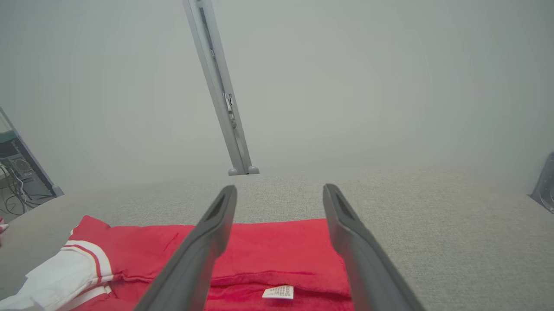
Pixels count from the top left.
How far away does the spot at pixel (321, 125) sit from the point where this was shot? Approx. 67.1 centimetres.
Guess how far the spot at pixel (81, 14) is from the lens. Approx. 61.5 centimetres.
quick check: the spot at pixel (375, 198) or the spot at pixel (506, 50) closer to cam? The spot at pixel (375, 198).
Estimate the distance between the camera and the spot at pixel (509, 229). Approx. 23.0 centimetres.
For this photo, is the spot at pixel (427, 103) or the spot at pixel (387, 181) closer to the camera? The spot at pixel (387, 181).
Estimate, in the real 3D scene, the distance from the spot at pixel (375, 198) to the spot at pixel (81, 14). Approx. 96.0 centimetres.
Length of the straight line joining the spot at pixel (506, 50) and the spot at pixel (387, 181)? Approx. 50.8 centimetres.
